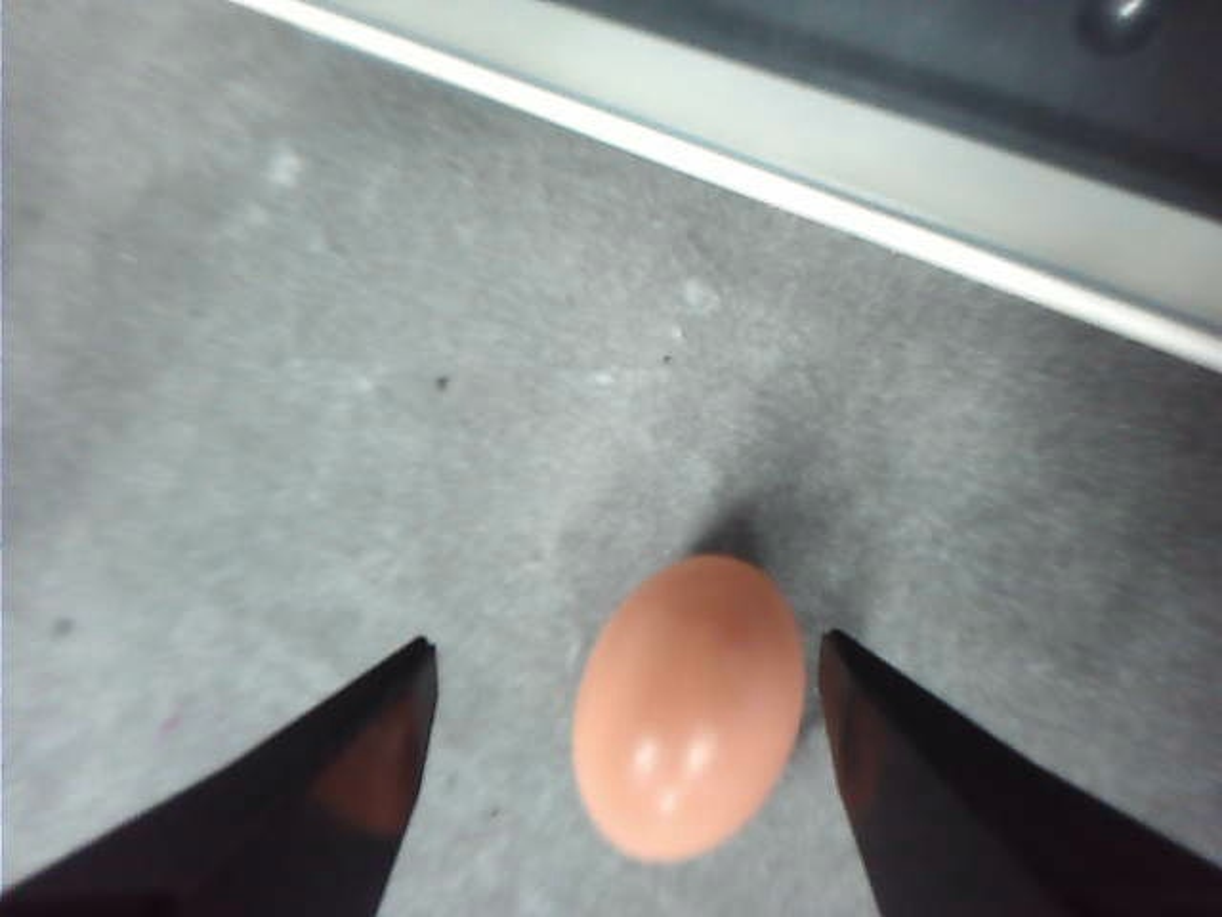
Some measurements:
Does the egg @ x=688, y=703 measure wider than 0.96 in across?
Yes.
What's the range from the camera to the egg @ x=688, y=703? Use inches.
6.1 in.
